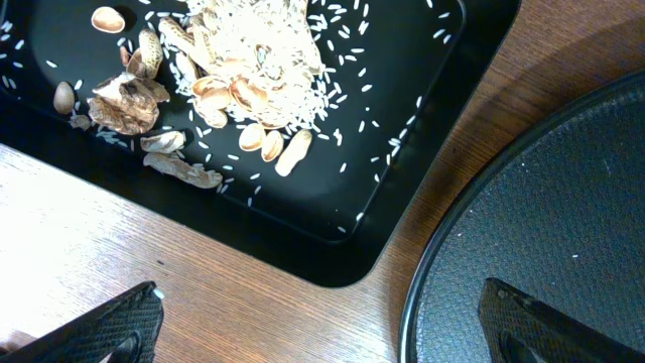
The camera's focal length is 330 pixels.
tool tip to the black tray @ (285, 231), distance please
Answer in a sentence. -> The separation between the fingertips and the black tray @ (285, 231) measures 12.3 centimeters.
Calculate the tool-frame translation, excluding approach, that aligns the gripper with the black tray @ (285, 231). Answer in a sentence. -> The in-plane displacement from the gripper axis to the black tray @ (285, 231) amounts to 2.4 centimeters left and 5.2 centimeters down.
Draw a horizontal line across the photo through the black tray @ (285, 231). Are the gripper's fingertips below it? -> Yes.
